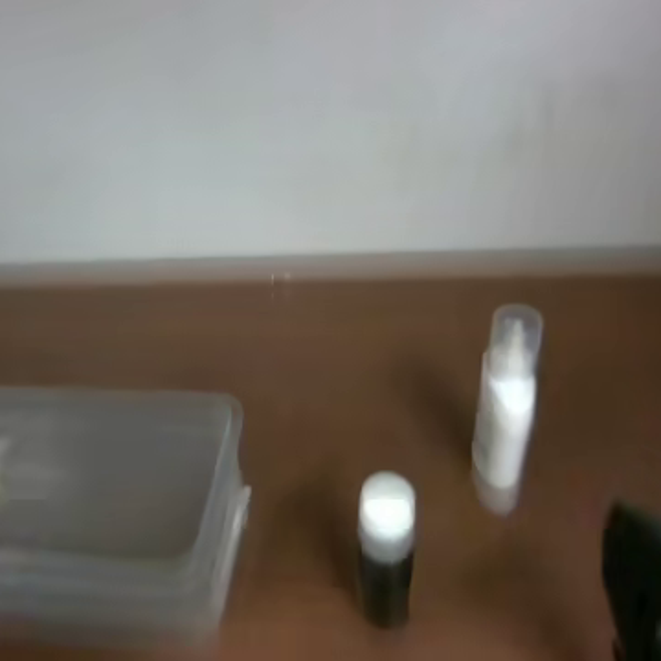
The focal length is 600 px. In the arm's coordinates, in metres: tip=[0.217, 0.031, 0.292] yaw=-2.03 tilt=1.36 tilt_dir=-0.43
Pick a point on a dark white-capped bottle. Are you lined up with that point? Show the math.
Dark white-capped bottle: at (384, 549)
Where the gripper would land if it went straight down: below the picture
Gap right in the picture: about 0.038 m
Gap up in the picture: about 0.130 m
Picture right, in the arm's axes = (cos(yaw), sin(yaw)) = (cos(-2.03), sin(-2.03)) = (-0.443, -0.896)
Picture up, in the arm's axes = (-sin(yaw), cos(yaw)) = (0.896, -0.443)
Move = gap right * picture right + gap up * picture up = 0.038 * (-0.443, -0.896) + 0.130 * (0.896, -0.443) = (0.100, -0.092) m
Target = tip + move = (0.217, 0.031) + (0.100, -0.092) = (0.317, -0.061) m
Length of the move = sqrt(0.100^2 + (-0.092)^2) = 0.136 m
Lined up (within 0.02 m)? 0.136 >= 0.02, so no
